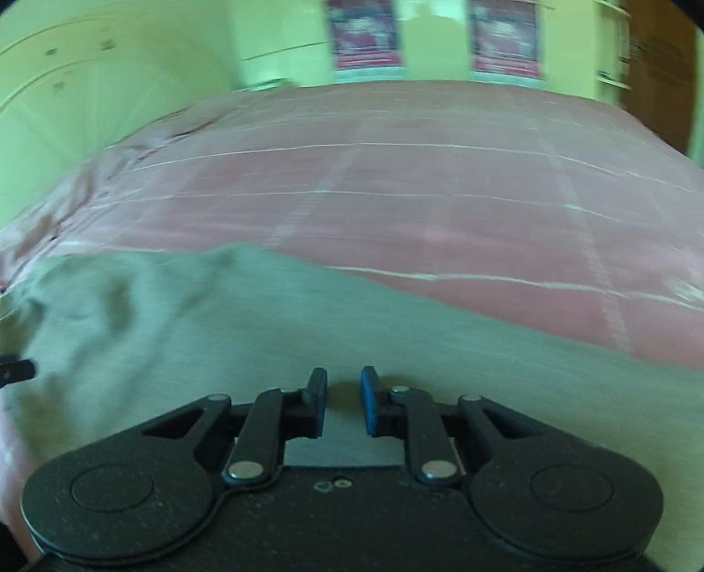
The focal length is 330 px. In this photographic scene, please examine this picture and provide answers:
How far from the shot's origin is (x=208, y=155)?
0.617 metres

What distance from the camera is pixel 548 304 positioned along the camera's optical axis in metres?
0.213

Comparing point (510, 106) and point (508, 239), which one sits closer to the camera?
point (508, 239)

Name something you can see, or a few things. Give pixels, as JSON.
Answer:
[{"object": "pants", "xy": [308, 335]}]

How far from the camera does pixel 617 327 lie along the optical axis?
0.181 meters

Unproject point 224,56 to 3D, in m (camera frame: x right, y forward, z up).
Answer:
(-0.704, 1.402, 1.417)

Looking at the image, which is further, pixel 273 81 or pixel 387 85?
pixel 273 81

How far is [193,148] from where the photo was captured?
28.05 inches

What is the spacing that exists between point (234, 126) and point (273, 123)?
0.176 metres

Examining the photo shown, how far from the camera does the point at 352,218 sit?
331 millimetres

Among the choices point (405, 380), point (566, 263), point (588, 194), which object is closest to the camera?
point (405, 380)

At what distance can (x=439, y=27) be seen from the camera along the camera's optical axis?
1213 millimetres

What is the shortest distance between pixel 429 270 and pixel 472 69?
172.8 cm

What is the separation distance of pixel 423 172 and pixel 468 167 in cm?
6.8

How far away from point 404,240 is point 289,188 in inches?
7.71

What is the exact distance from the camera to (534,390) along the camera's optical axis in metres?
0.125

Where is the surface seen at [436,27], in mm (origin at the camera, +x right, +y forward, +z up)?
(462, 1218, 1430)

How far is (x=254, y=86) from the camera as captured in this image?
166.3 cm
